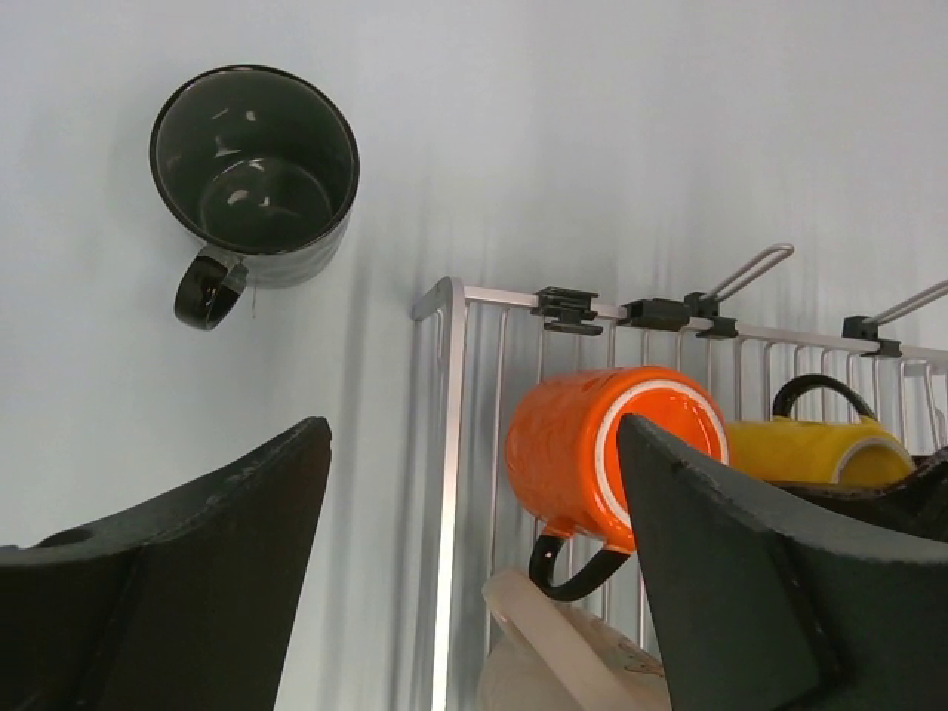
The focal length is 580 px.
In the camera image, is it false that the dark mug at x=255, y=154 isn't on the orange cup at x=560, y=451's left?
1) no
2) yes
2) yes
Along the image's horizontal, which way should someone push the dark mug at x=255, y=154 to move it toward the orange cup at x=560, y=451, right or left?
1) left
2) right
2) right
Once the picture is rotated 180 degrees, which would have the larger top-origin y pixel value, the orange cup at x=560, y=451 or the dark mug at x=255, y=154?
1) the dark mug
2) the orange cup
1) the dark mug
